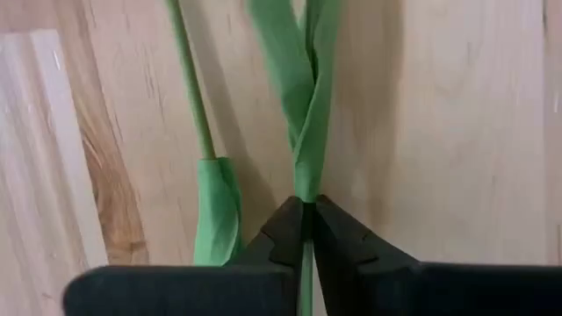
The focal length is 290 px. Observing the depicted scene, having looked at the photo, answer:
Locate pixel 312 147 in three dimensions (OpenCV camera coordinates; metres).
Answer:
(0.010, -0.004, 0.099)

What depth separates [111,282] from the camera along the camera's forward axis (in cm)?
3.4

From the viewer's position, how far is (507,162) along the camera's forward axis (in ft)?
0.376

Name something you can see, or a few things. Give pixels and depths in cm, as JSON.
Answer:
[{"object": "stiffer stem", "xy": [190, 79], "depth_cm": 9.7}]

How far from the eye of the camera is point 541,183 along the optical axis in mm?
117

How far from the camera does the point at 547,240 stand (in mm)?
120

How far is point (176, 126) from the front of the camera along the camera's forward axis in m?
0.105

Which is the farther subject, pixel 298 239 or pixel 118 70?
pixel 118 70

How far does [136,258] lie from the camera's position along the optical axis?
0.111 meters

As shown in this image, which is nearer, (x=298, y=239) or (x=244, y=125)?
(x=298, y=239)

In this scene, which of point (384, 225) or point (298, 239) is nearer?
point (298, 239)

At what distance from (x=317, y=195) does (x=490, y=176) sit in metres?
0.073

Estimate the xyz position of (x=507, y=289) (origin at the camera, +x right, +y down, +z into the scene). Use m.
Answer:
(0.028, 0.016, 0.035)

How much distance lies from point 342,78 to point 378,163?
0.036 meters

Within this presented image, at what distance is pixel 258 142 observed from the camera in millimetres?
107

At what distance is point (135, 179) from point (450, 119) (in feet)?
0.405

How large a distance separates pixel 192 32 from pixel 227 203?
0.062 m

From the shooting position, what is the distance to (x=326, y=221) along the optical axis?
0.080 metres
